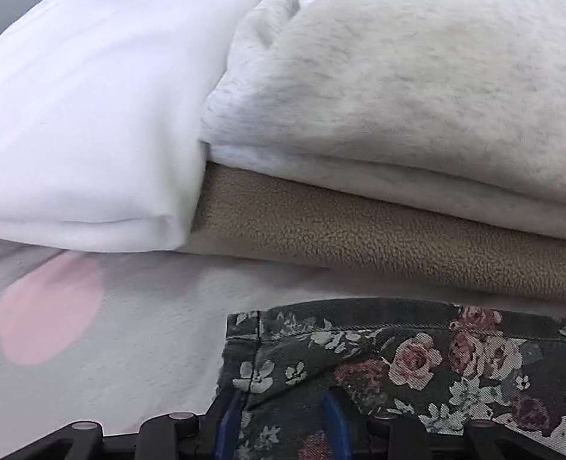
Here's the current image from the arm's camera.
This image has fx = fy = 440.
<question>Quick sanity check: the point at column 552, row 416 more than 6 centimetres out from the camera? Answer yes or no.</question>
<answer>yes</answer>
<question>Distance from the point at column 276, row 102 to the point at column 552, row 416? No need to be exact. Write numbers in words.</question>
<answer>sixteen centimetres</answer>
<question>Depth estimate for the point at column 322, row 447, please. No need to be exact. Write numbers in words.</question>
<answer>fourteen centimetres</answer>
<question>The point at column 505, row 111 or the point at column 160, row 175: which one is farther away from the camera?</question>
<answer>the point at column 160, row 175</answer>
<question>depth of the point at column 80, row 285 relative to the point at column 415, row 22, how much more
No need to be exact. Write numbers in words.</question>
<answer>seven centimetres</answer>
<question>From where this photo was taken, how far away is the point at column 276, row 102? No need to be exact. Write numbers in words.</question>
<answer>fifteen centimetres</answer>
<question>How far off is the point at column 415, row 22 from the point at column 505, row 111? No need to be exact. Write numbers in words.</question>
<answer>five centimetres</answer>
